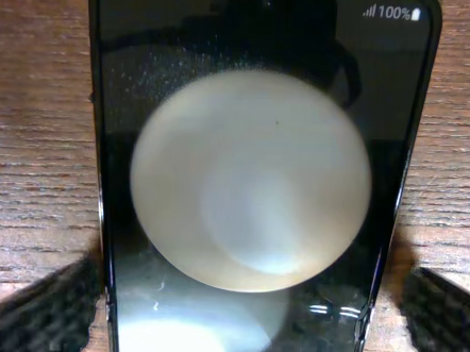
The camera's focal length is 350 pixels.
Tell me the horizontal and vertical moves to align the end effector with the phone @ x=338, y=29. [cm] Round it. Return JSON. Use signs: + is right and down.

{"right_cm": 2, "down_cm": -7}

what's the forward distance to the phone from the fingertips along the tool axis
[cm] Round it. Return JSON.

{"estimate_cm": 1}

